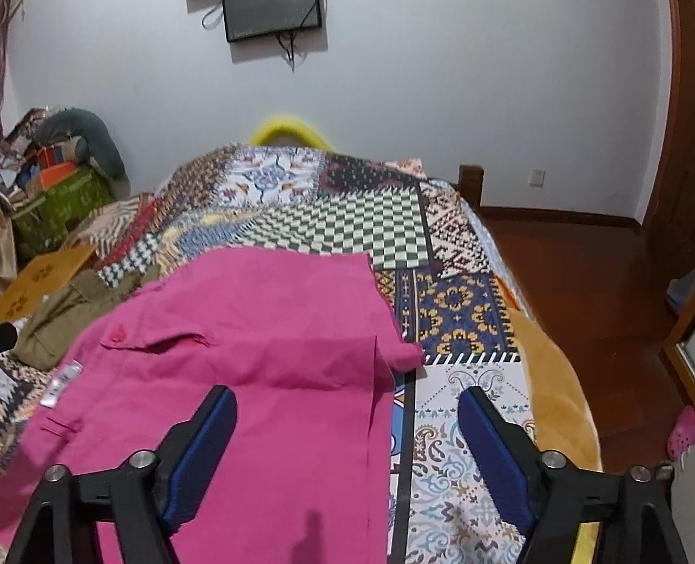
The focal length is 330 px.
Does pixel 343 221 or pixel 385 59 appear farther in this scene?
pixel 385 59

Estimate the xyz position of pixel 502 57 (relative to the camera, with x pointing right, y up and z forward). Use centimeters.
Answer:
(67.9, 101.1, 112.2)

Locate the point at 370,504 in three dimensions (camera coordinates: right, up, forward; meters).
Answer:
(0.016, -0.146, 0.185)

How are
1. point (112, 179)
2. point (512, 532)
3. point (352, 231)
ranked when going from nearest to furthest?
point (512, 532) < point (352, 231) < point (112, 179)

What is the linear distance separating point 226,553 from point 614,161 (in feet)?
7.11

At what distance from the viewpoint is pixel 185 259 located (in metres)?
0.44

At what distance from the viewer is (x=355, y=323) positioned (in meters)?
0.32

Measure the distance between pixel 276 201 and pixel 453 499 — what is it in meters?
0.55

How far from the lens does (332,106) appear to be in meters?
1.32

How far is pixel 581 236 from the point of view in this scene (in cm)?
150.7

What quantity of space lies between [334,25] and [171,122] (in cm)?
86.0

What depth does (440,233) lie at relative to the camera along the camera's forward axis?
1.493 feet

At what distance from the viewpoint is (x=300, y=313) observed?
325 mm

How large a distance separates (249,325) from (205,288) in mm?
85

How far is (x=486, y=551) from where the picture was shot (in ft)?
0.47

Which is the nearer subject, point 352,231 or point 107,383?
point 107,383

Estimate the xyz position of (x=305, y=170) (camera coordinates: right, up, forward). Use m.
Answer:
(-0.086, 0.234, 0.667)

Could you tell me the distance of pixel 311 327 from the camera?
302 millimetres

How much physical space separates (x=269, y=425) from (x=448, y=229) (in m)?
0.35

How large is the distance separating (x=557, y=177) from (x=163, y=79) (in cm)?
200.7

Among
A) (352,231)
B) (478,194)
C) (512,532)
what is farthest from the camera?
(478,194)

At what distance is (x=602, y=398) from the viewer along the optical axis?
2.632 feet

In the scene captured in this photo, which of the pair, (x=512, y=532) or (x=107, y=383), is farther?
(x=107, y=383)
